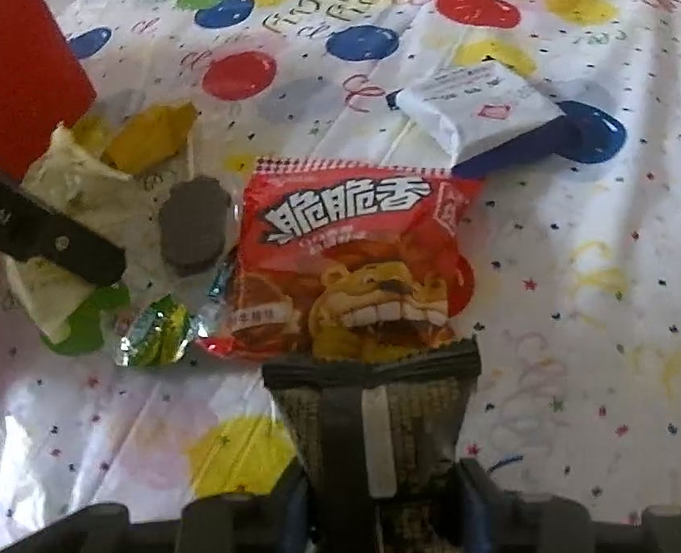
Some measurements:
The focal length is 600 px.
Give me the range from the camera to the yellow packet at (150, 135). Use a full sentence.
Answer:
The distance from the camera to the yellow packet at (150, 135) is 29.4 cm.
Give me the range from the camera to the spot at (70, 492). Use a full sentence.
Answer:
The distance from the camera to the spot at (70, 492) is 20.9 cm.
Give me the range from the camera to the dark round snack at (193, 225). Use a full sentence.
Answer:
The distance from the camera to the dark round snack at (193, 225) is 27.1 cm.
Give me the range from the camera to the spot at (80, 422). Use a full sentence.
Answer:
The distance from the camera to the spot at (80, 422) is 22.7 cm.
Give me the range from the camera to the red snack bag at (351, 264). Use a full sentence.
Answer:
The distance from the camera to the red snack bag at (351, 264) is 20.4 cm.
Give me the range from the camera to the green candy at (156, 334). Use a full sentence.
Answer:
The distance from the camera to the green candy at (156, 334) is 22.6 cm.
